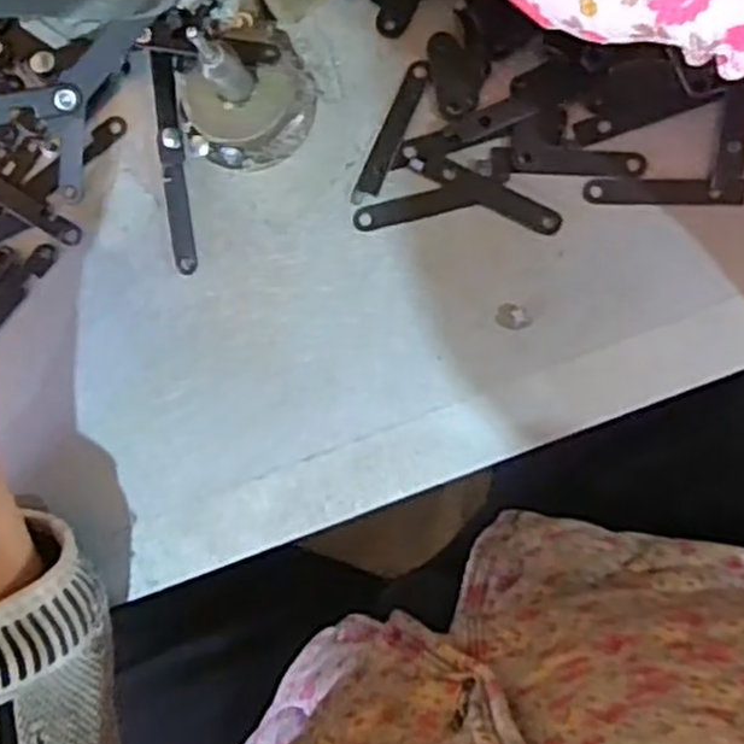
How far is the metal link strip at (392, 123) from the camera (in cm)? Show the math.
Edge pixels: (426, 63), (367, 197)
Real size: about 5.1 cm
Apparent size = sqrt((426 - 367)^2 + (197 - 63)^2) = 146 px
Focal length: about 860 px
Distance from the camera = focal length * real size / apparent size = 860 * 5.1 / 146 = 30.0 cm
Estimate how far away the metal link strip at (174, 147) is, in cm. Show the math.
Edge pixels: (159, 48), (185, 275)
Real size: about 8.2 cm
Apparent size = sqrt((185 - 159)^2 + (275 - 48)^2) = 228 px
Distance from the camera = focal length * real size / apparent size = 860 * 8.2 / 228 = 30.9 cm
